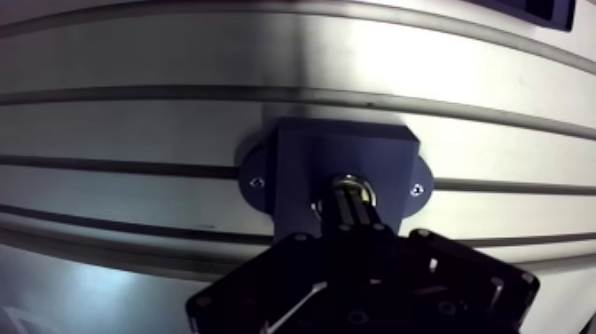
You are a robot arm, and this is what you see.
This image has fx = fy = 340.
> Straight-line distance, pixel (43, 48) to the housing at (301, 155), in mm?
~181mm
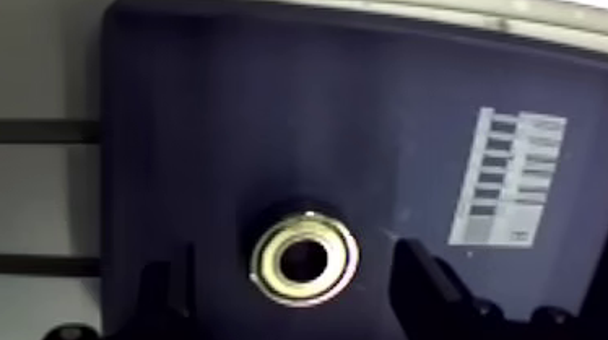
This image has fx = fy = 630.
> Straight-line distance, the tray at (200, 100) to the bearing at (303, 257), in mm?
~62mm
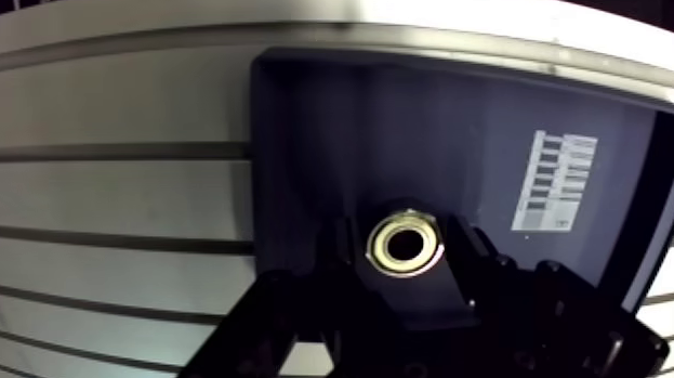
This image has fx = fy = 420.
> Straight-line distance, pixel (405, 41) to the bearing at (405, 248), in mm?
~87mm
